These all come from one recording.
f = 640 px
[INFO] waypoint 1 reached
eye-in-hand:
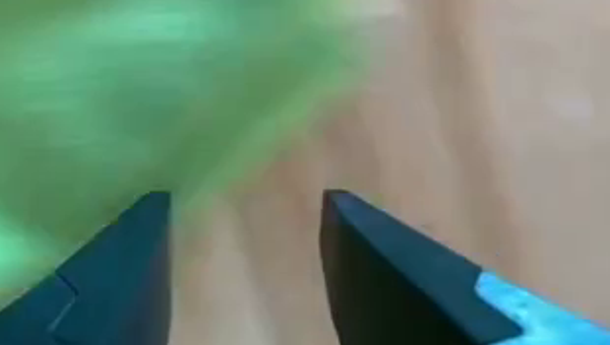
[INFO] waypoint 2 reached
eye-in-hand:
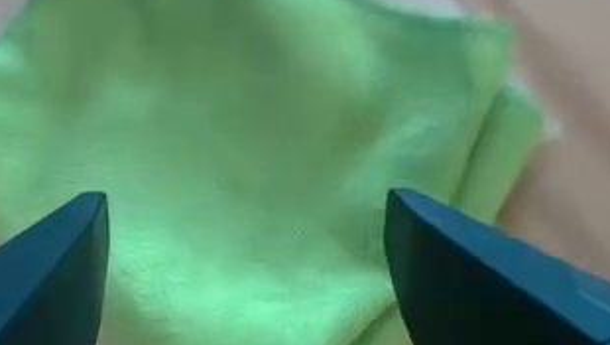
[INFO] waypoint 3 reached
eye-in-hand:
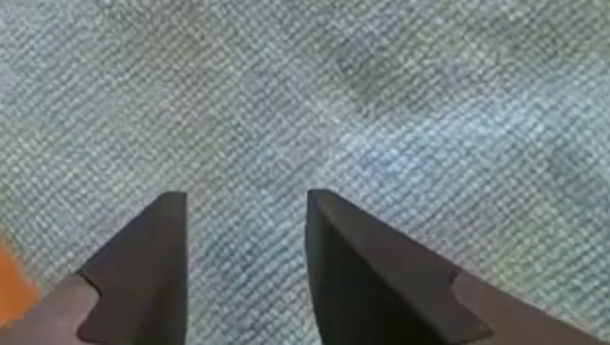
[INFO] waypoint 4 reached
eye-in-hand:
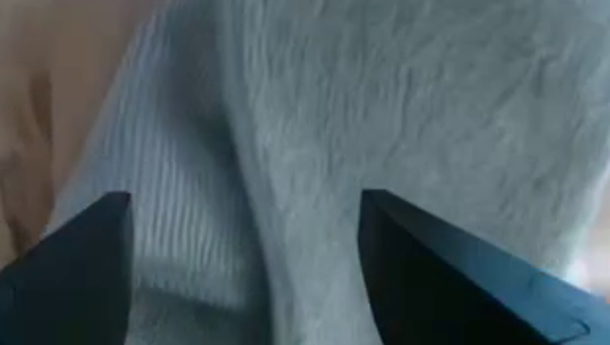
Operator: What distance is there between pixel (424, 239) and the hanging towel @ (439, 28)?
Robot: 7 cm.
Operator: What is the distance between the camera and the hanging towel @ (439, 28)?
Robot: 15 cm.
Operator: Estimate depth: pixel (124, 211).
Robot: 9 cm.
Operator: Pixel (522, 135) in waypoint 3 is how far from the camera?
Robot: 13 cm.
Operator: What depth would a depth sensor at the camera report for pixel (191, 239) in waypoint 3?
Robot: 13 cm.
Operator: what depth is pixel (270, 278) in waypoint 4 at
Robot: 15 cm.
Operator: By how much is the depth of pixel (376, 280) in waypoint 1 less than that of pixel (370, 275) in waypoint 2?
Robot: 11 cm.
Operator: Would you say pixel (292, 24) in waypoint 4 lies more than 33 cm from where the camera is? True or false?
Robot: False.
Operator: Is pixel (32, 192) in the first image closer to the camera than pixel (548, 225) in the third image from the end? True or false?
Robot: True.
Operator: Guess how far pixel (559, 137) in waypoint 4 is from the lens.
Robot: 16 cm.
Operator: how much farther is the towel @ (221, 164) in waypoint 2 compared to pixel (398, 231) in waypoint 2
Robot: 12 cm.
